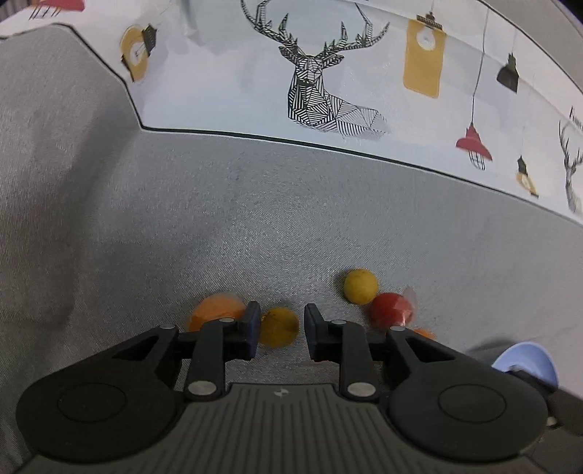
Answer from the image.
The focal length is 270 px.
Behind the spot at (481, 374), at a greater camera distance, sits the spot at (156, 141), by 17.6 centimetres.
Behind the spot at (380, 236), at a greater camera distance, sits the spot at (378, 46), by 3.9 centimetres.
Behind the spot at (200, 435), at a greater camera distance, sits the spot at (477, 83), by 23.2 centimetres.
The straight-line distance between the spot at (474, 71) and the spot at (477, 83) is 2.0 centimetres.
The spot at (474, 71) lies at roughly 26.6 centimetres from the camera.
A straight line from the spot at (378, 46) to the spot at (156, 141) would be 29.4 centimetres long.
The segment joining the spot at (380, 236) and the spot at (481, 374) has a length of 18.4 centimetres.
